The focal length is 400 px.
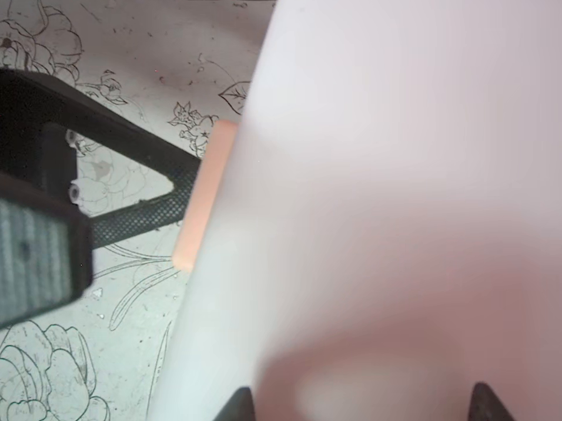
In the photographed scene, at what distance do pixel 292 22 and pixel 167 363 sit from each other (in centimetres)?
9.0

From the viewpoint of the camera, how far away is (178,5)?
276 millimetres

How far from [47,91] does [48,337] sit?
0.199 meters

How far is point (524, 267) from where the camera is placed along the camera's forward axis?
0.295ft

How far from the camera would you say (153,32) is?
28.1cm

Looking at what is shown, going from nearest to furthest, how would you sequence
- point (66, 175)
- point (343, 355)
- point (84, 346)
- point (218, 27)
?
point (343, 355)
point (66, 175)
point (218, 27)
point (84, 346)

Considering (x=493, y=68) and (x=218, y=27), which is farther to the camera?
(x=218, y=27)

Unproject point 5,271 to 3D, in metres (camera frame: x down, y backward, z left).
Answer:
(0.009, -0.080, 0.046)

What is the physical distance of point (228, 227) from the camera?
10.9cm

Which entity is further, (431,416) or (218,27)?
(218,27)

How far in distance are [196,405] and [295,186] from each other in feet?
0.188

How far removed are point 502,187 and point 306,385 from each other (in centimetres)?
6.8

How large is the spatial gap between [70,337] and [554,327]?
29.2 centimetres

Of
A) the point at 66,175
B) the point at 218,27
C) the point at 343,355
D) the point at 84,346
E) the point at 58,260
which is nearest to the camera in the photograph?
the point at 58,260

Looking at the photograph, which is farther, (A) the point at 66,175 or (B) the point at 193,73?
(B) the point at 193,73

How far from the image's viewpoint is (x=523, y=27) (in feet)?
0.291

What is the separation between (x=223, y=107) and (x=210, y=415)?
19.8 cm

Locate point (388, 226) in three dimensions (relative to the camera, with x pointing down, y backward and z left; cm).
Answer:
(0.4, -9.8, -2.8)

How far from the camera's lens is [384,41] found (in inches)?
3.87

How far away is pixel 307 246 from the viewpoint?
0.338 feet

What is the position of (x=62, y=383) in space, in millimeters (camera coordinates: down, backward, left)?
(103, -298, 136)

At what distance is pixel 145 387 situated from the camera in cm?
28.6

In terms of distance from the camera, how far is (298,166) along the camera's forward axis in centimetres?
10.4
